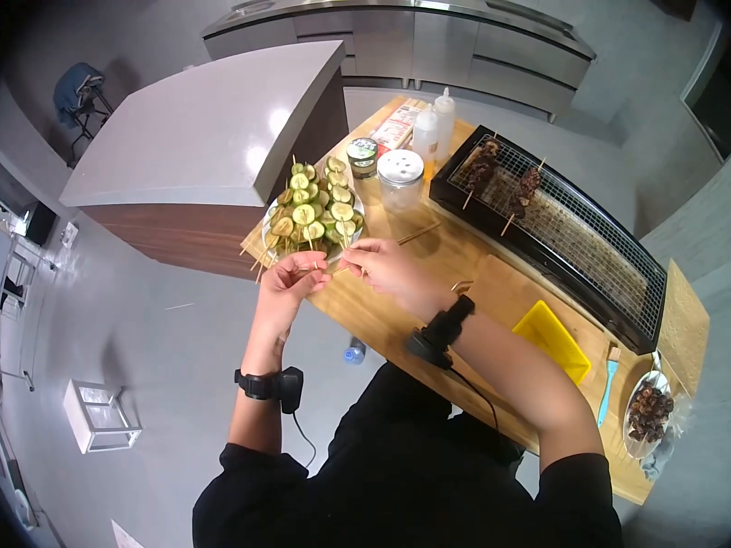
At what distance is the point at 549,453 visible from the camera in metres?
0.212

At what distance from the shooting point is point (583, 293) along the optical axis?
0.421 m

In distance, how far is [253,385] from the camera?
1.175 feet

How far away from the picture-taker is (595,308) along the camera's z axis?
41.9 centimetres

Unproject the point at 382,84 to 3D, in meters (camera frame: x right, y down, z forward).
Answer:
(0.116, -1.480, 1.822)

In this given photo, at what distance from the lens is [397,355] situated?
45.7 centimetres

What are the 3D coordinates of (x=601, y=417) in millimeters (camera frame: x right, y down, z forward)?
(481, 290, 362)

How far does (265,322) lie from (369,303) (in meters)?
0.190

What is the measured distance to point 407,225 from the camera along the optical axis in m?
0.543

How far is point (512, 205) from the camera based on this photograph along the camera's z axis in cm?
45.4

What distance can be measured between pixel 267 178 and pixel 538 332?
0.587 m

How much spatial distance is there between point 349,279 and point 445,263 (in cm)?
17.9

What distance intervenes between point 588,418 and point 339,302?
16.97 inches

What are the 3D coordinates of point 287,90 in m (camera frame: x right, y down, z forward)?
(-0.574, -1.329, 1.660)

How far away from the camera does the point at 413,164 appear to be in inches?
18.71

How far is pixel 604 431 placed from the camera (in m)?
0.355

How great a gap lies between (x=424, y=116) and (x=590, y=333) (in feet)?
1.738

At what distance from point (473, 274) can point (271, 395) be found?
15.85 inches
